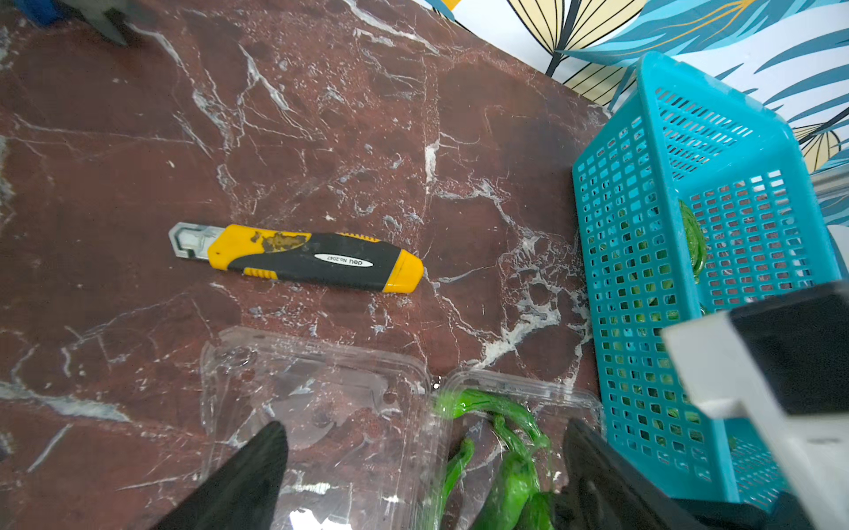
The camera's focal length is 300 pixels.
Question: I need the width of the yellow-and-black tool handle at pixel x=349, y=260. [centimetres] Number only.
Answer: 2.9

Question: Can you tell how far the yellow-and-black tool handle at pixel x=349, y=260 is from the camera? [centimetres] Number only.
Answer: 20.0

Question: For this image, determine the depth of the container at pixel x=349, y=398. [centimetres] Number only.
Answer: 20.3

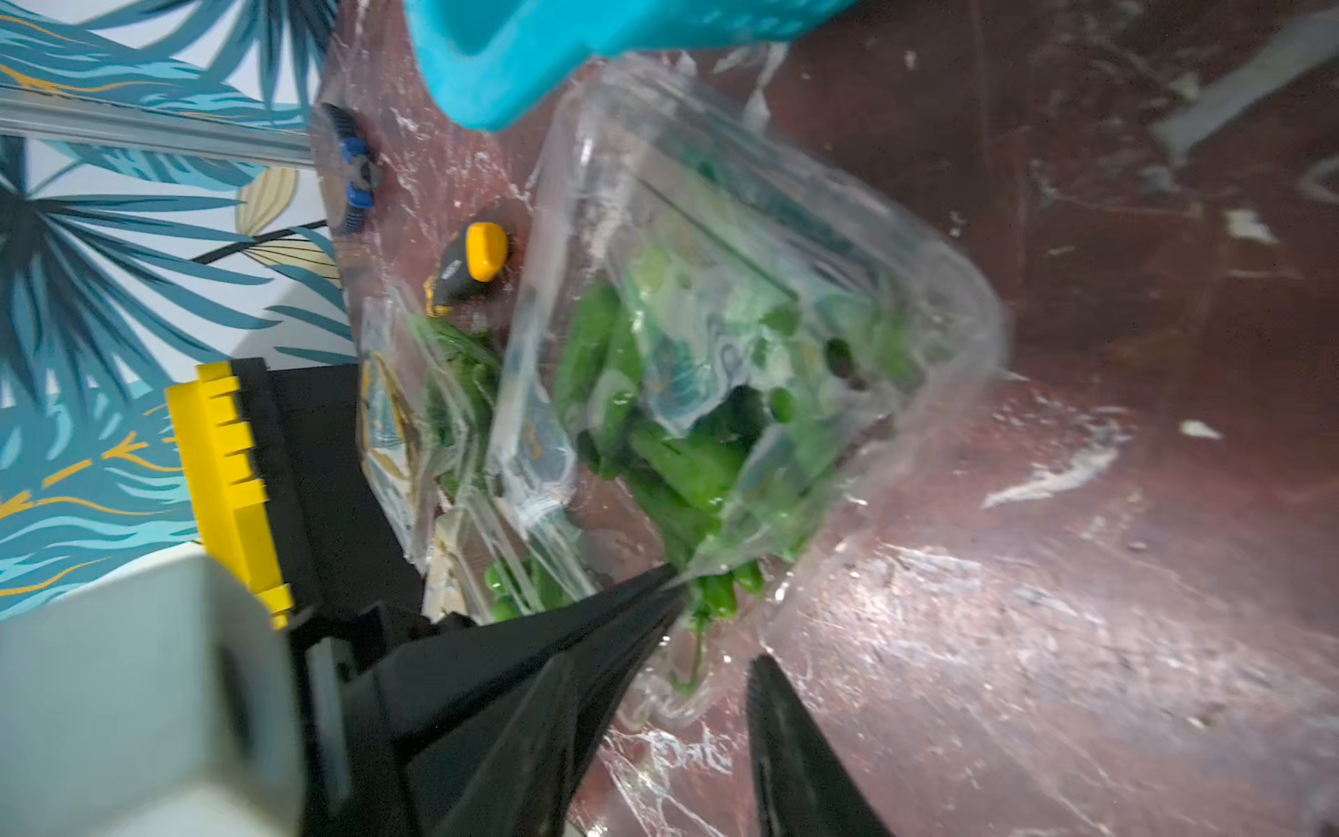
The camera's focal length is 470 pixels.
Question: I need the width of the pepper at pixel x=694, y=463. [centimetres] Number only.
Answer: 1.9

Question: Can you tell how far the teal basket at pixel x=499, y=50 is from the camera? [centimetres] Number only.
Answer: 8.8

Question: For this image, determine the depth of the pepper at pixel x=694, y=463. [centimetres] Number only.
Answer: 14.3

